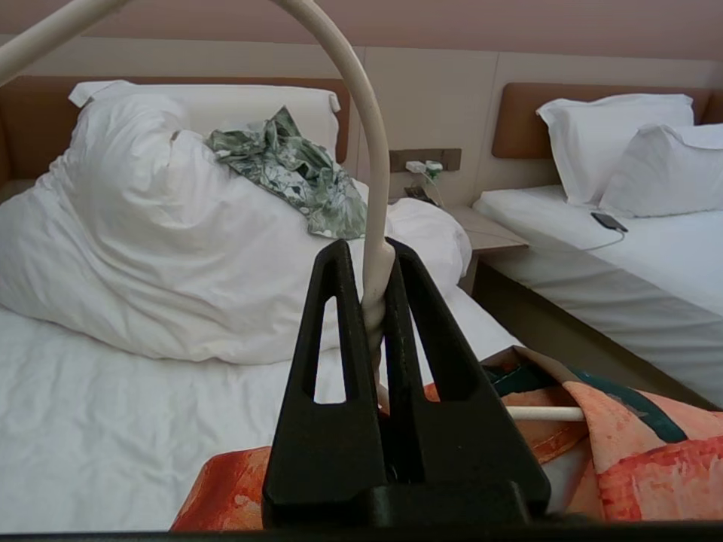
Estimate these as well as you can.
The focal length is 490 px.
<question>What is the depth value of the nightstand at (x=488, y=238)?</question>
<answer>The depth is 1803 mm.</answer>
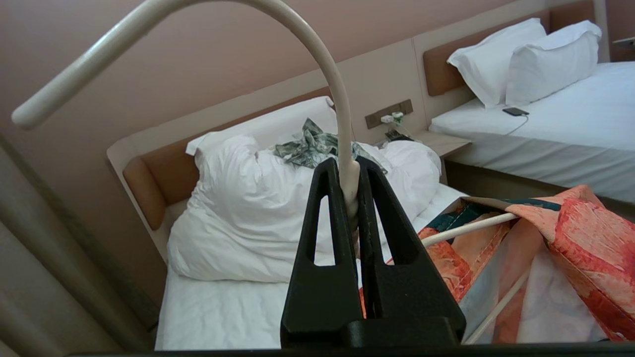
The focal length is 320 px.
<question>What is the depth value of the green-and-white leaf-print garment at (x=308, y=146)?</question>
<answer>The depth is 1145 mm.</answer>
